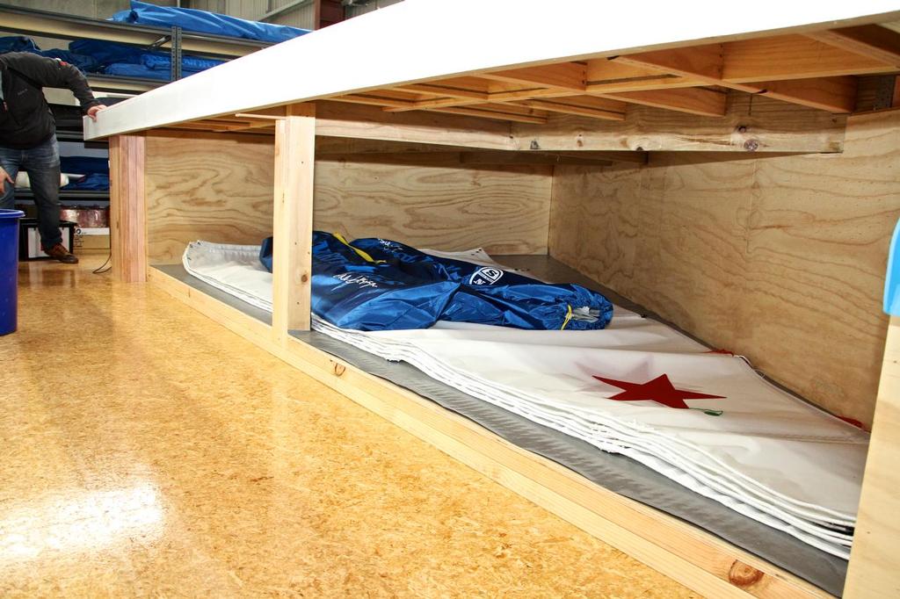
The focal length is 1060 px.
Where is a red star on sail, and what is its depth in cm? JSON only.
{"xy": [656, 392], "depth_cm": 310.9}
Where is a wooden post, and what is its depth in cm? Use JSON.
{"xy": [293, 221], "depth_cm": 355.6}
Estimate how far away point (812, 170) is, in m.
3.422
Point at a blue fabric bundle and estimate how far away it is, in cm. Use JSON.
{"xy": [436, 291], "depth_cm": 371.5}
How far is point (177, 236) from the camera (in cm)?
532.3
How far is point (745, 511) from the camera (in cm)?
238.0
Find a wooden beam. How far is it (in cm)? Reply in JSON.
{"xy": [693, 129], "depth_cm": 347.0}
